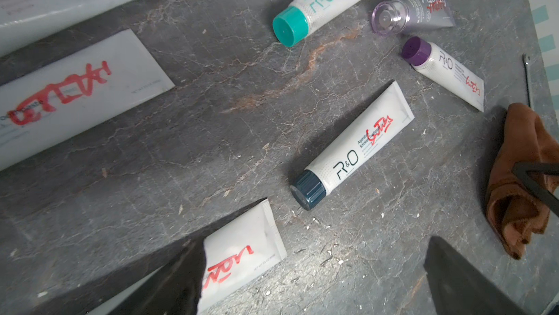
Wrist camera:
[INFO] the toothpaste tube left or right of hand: Right.
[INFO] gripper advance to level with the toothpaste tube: 11.8 cm.
